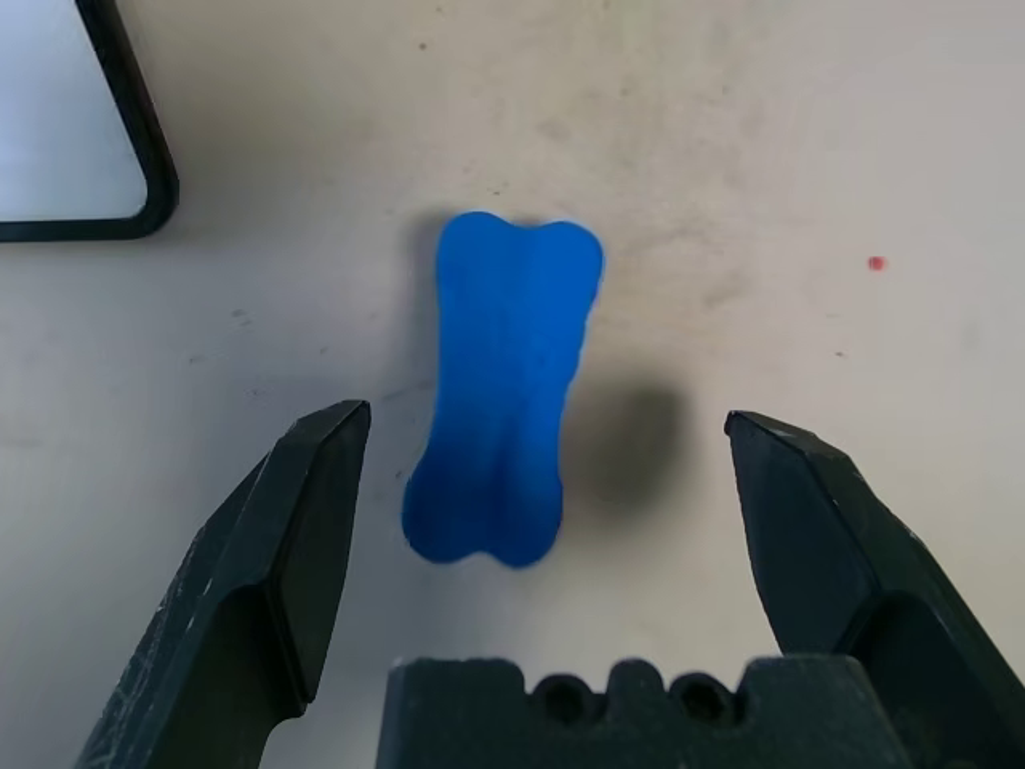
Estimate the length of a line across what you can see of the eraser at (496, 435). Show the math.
Real size ≈ 7.0 cm
Endpoints: (481, 552), (524, 225)
Size in the image = √((524 − 481)² + (552 − 225)²) = 330 px
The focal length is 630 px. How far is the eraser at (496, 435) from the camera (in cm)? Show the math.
Depth = focal length × real size / size in the image = 630 × 7.0 / 330 = 13.4 cm
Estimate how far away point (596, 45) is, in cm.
14.1
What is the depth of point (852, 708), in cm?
6.1
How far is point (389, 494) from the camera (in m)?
0.14
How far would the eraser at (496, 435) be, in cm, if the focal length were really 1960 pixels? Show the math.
Depth = focal length × real size / size in the image = 1960 × 7.0 / 330 = 41.6 cm
